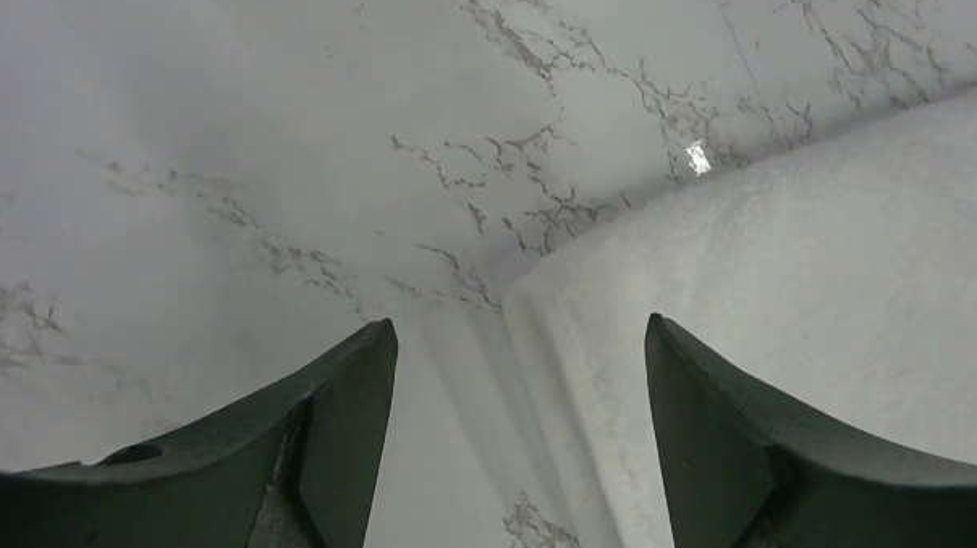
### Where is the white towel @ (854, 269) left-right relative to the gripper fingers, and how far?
12.1 cm to the right, more or less.

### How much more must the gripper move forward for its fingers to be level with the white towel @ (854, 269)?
5.9 cm ahead.

